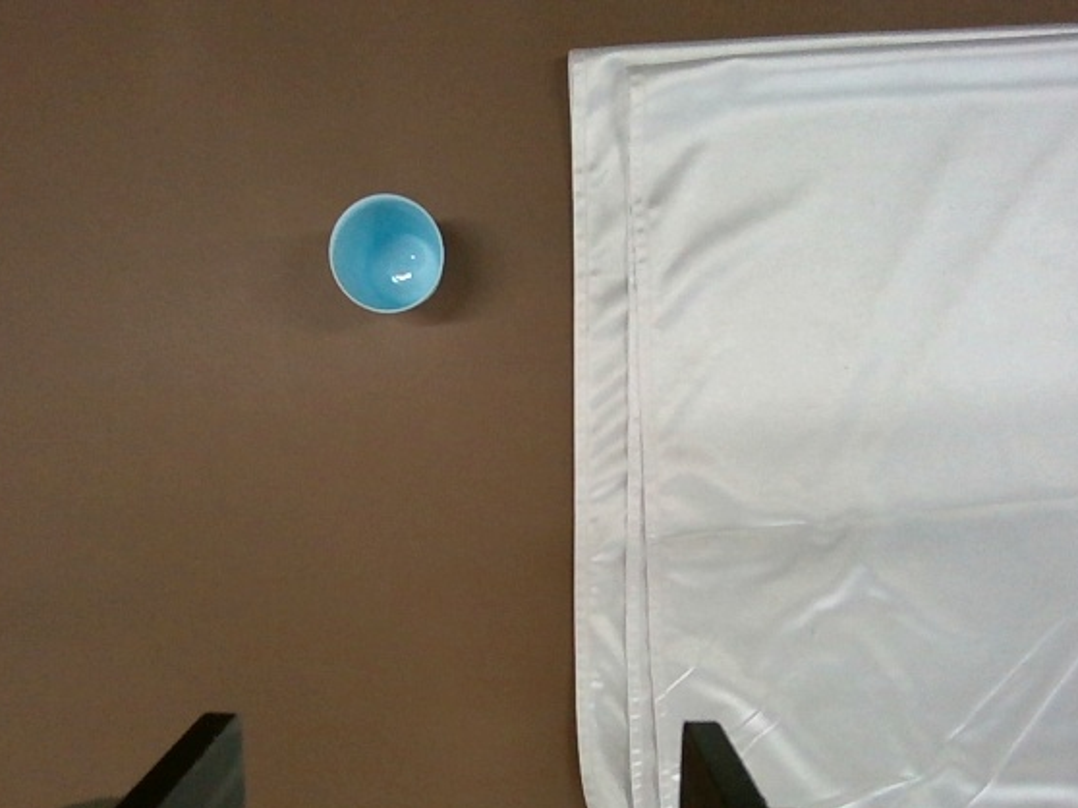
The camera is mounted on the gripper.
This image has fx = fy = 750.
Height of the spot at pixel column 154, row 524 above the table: 0 mm
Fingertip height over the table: 434 mm
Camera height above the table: 588 mm
